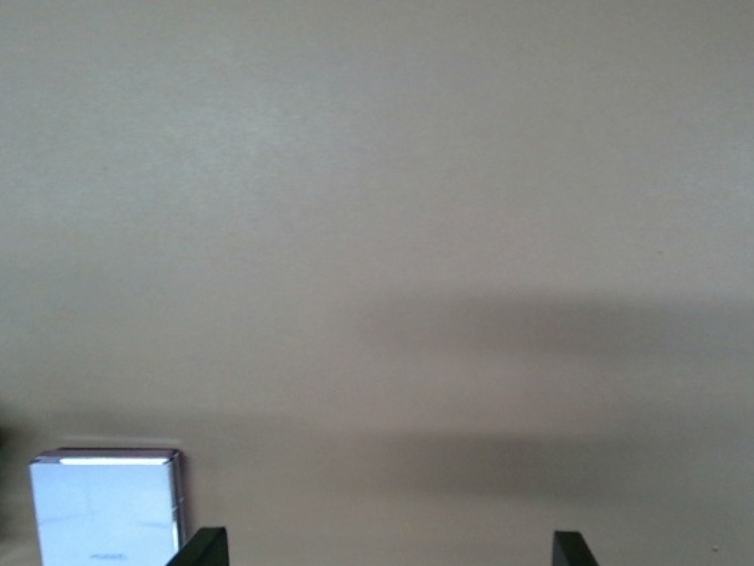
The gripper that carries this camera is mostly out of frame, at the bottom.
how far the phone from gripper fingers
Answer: approximately 21.6 cm
